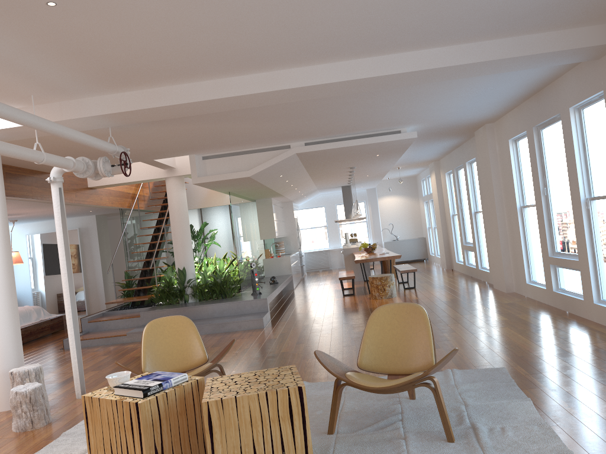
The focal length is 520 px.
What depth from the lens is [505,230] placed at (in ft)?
27.3

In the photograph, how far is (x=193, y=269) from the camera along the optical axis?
9193mm

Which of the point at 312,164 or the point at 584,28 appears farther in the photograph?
the point at 312,164

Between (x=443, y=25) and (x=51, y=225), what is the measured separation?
443 inches

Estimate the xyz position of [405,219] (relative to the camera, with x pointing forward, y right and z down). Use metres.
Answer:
(16.97, 3.32, -0.26)

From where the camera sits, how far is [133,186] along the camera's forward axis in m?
11.3

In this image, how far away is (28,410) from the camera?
14.1 feet

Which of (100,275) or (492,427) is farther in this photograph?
(100,275)

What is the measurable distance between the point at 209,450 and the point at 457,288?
7.48 m

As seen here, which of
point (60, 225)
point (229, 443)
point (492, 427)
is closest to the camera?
point (229, 443)

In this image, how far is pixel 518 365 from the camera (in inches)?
175

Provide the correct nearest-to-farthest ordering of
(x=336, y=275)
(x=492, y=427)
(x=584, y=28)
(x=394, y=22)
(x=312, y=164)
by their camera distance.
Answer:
(x=492, y=427)
(x=394, y=22)
(x=584, y=28)
(x=312, y=164)
(x=336, y=275)

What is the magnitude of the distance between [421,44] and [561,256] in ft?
11.6

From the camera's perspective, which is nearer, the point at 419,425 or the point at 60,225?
the point at 419,425

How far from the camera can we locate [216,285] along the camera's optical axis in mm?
9048

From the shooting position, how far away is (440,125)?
798cm

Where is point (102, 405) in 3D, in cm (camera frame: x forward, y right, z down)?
(305, -117, 104)

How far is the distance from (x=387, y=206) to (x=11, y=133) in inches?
518

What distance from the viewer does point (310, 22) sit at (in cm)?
369

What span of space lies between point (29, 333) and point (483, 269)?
331 inches

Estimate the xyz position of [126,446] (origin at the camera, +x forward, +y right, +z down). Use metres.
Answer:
(2.95, -0.99, 1.23)

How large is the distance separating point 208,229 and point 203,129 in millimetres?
7414

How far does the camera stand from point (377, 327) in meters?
3.82
